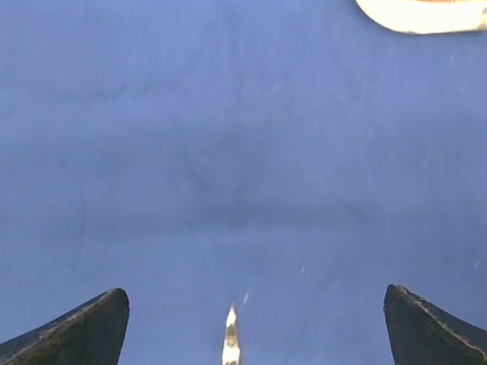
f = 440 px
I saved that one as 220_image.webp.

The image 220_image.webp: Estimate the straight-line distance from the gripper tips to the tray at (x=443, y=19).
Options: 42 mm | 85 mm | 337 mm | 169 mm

169 mm

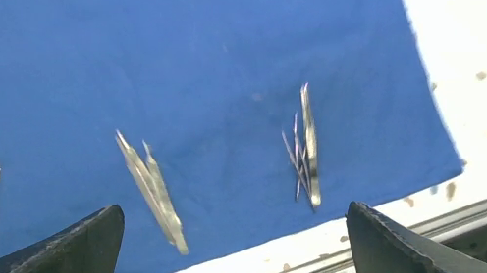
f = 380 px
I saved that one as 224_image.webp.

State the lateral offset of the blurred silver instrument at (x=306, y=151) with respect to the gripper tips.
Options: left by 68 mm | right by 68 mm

right by 68 mm

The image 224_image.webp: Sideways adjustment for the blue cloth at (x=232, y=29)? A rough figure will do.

left by 18 mm

